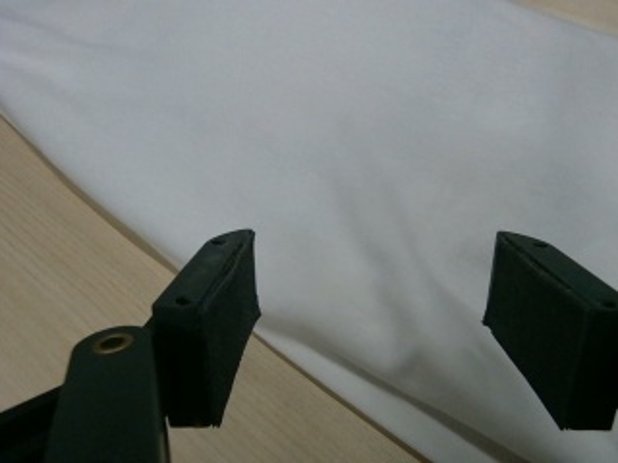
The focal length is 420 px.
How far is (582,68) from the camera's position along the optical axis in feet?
0.581

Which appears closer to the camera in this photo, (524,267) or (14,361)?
(524,267)

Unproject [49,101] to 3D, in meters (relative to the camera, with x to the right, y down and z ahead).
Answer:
(-0.121, -0.061, 0.202)

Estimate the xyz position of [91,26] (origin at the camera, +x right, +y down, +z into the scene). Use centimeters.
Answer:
(-11.5, -10.9, 22.8)

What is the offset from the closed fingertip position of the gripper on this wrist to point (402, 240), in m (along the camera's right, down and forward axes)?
(0.017, -0.003, 0.034)

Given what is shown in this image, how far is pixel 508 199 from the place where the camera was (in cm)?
14.9

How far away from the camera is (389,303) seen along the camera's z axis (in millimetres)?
134

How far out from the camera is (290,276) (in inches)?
5.65

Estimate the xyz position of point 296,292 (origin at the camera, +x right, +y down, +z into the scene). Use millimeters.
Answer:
(-4, 20, 140)

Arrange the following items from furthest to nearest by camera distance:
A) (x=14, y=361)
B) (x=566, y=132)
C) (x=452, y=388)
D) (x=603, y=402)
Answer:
(x=566, y=132) → (x=14, y=361) → (x=452, y=388) → (x=603, y=402)

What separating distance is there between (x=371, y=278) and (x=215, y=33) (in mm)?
153

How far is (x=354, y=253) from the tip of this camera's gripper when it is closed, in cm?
3.3

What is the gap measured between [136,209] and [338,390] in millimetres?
102

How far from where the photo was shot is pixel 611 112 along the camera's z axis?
16.3cm

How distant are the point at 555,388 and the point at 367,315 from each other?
6.6cm

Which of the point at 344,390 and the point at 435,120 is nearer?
the point at 344,390

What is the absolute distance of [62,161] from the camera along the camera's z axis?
18.3 cm

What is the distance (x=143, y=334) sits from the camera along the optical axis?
0.067 meters

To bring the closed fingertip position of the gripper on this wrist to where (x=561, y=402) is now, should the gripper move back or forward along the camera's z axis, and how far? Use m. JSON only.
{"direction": "back", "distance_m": 0.042}

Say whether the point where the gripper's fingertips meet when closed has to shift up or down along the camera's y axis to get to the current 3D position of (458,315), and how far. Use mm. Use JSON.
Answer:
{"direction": "down", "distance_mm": 20}

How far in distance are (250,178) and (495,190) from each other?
93mm

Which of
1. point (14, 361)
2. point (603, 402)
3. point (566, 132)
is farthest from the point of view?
point (566, 132)

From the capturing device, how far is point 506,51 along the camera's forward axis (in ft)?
0.615

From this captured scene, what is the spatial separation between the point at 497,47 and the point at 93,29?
0.205 metres

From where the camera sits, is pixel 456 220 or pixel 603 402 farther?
pixel 456 220

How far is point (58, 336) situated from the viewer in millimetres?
143
